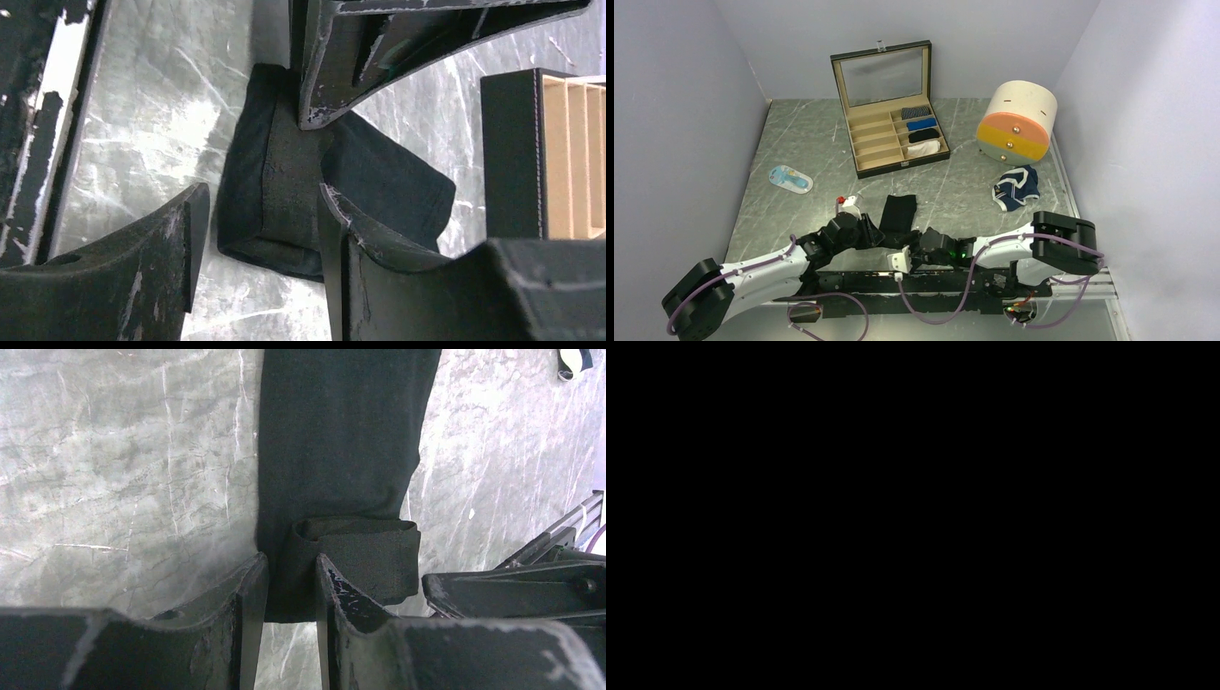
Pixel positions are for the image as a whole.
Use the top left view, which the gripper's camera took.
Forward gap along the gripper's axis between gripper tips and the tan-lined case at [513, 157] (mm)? around 121 mm
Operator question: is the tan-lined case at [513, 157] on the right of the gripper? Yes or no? yes
